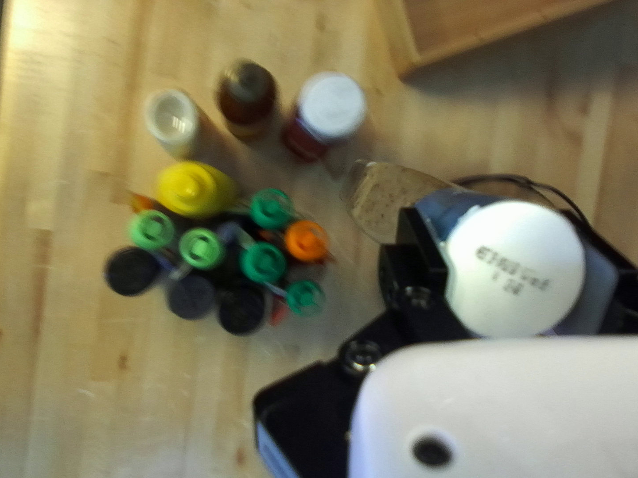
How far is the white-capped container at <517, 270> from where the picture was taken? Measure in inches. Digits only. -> 5.4
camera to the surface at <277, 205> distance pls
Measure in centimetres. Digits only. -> 36.8
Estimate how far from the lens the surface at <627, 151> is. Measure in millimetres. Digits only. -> 576
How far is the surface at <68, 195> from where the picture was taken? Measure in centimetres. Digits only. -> 49.1
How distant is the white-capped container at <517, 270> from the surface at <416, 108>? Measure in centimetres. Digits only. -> 43.5
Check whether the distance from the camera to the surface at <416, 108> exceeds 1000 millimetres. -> no
